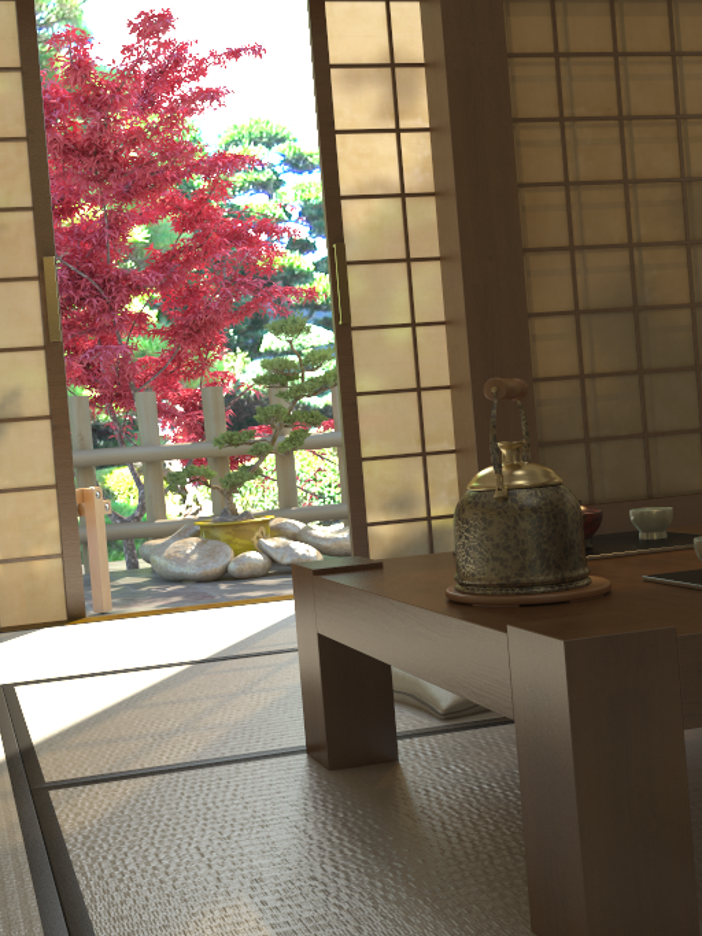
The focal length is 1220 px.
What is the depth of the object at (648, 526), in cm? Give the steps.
Edges: (629, 516), (672, 516)
Actual span ≈ 7.7 cm
Apparent span = 672 - 629 = 43 px
Depth = focal length * actual span / apparent span = 1220 * 7.7 / 43 = 218.5 cm
